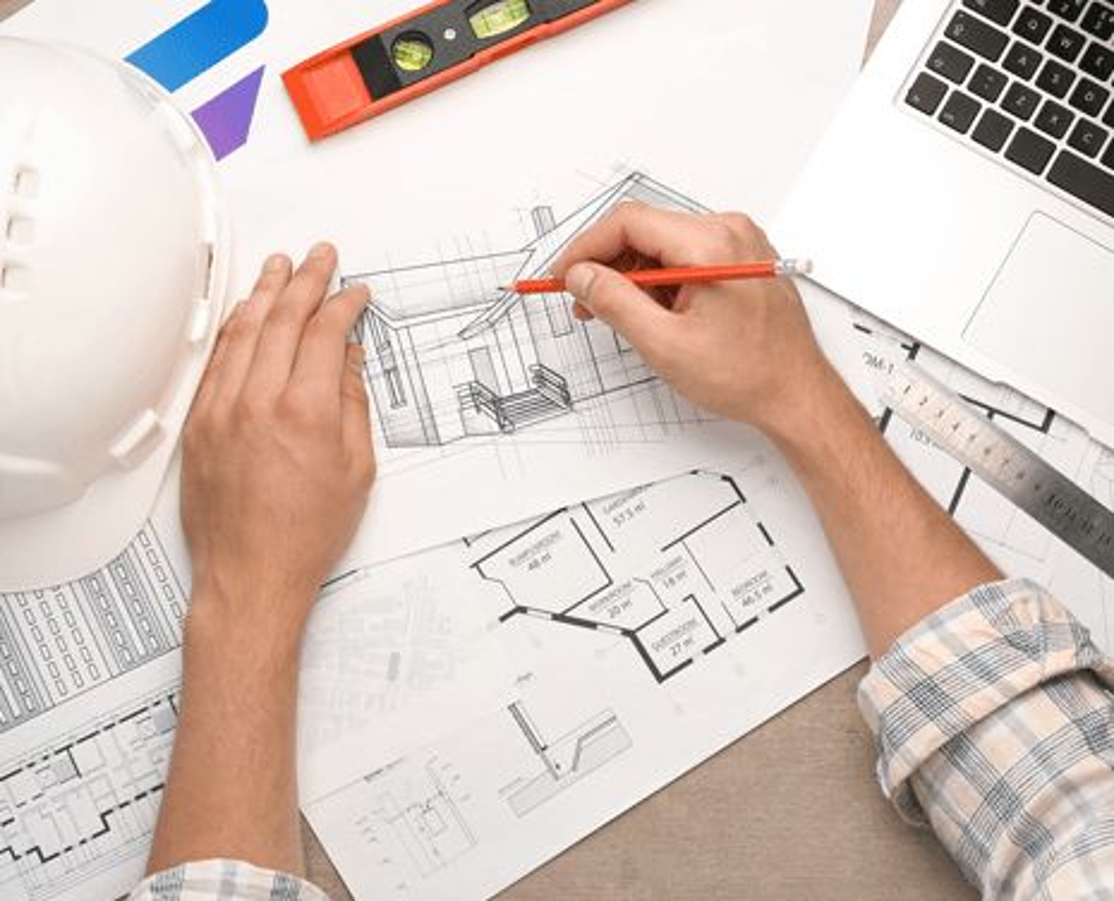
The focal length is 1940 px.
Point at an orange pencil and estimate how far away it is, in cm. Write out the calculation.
Position in the image: (681, 276)
Edges: (509, 288), (810, 267)
Size in the image = √((810 - 509)² + (288 - 267)²) = 302 px
Real size ≈ 15.0 cm
Depth = focal length × real size / size in the image = 1940 × 15.0 / 302 = 96.4 cm
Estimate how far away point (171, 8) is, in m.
1.030
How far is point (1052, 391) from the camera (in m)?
1.025
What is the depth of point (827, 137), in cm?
103.1
